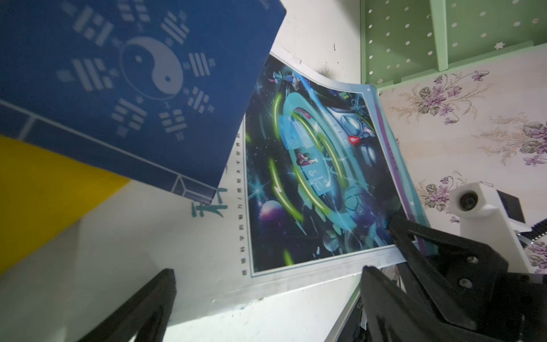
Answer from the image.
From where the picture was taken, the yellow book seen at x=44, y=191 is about 7.3 centimeters away.
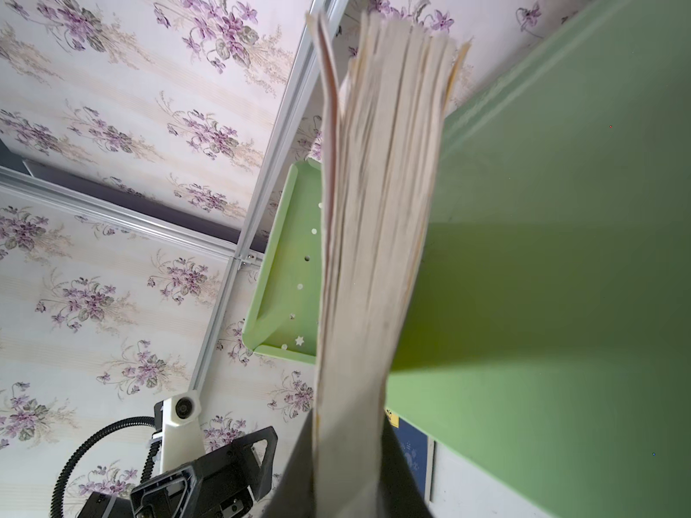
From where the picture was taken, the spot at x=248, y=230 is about 68.5 centimeters away.
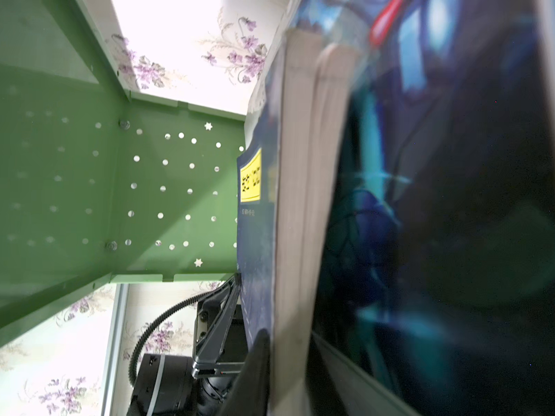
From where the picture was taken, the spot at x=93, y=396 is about 64.3 centimeters away.
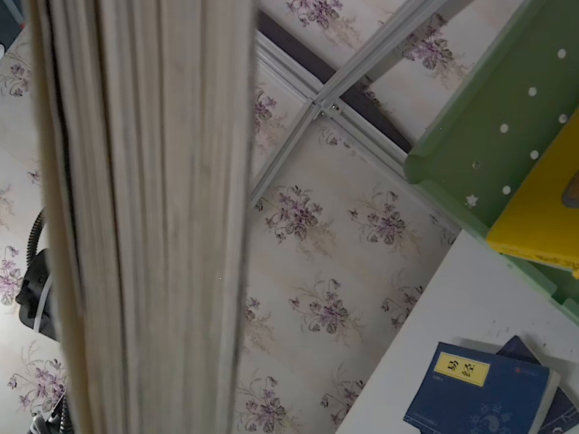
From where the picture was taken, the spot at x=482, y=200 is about 34.8 centimeters away.
